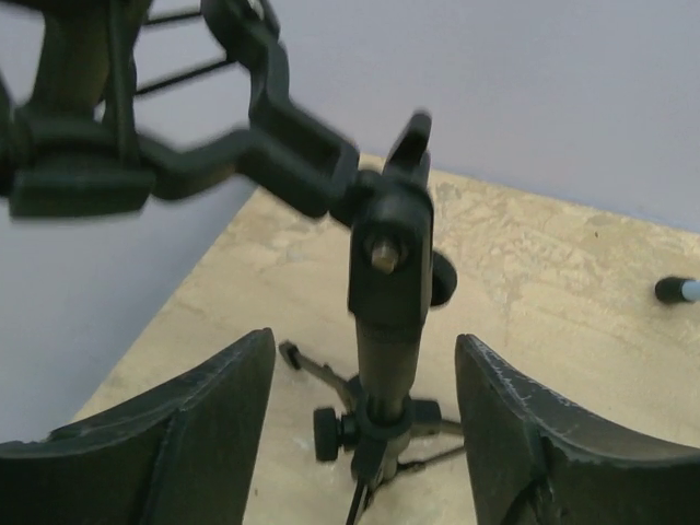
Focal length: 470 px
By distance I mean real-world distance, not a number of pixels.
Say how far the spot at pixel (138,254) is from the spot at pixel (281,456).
Roughly 165 mm
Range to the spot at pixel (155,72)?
Roughly 310 mm
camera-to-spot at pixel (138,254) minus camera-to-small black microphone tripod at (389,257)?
Roughly 228 mm
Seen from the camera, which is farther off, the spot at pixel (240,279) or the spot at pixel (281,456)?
The spot at pixel (240,279)
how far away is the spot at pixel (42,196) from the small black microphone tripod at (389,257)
Roughly 59 mm
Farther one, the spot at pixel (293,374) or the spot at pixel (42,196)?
The spot at pixel (293,374)
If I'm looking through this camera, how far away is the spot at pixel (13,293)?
Roughly 251 mm
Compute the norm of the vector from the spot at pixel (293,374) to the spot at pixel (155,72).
Roughly 210 mm
